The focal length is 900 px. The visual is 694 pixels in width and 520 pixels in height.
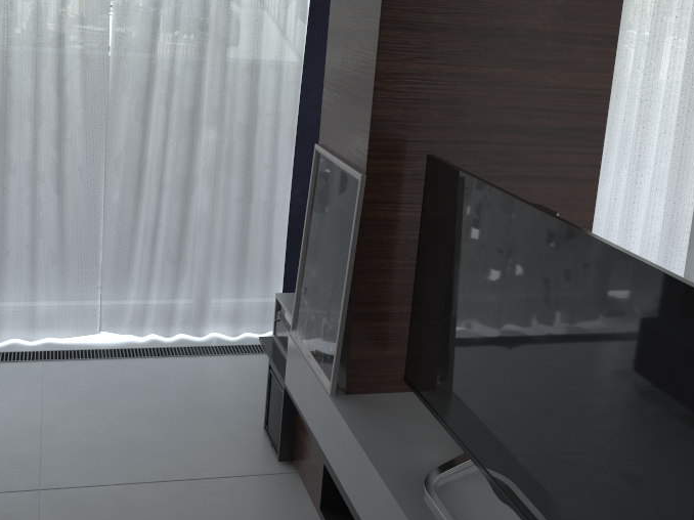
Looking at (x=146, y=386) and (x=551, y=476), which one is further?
(x=146, y=386)

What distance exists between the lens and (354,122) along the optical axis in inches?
109

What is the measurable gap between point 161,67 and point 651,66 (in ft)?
7.03

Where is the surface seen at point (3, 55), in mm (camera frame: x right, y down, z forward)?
(-1491, -878, 3770)

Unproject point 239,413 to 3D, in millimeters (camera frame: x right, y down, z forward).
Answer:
(-446, 622, 3807)

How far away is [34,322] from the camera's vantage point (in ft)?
13.8

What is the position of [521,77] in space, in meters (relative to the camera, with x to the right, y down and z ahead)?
(0.53, -0.56, 2.75)

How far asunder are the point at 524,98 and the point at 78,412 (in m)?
2.15

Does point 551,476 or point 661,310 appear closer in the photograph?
point 661,310

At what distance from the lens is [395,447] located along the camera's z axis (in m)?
2.61

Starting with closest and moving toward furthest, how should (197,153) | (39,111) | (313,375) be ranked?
1. (313,375)
2. (39,111)
3. (197,153)

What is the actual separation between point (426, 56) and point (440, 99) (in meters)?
0.14

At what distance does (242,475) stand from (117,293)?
4.37 ft

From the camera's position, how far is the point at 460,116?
2726 mm

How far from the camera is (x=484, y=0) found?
2.64 m

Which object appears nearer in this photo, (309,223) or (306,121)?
(309,223)

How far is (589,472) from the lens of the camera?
1.92 m

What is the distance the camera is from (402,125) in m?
2.68

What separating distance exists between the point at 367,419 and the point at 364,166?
2.44 feet

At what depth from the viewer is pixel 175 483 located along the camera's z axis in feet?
10.7

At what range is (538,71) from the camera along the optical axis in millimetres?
2762

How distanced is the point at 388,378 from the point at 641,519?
4.05ft

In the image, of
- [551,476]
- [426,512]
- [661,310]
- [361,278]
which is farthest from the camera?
[361,278]
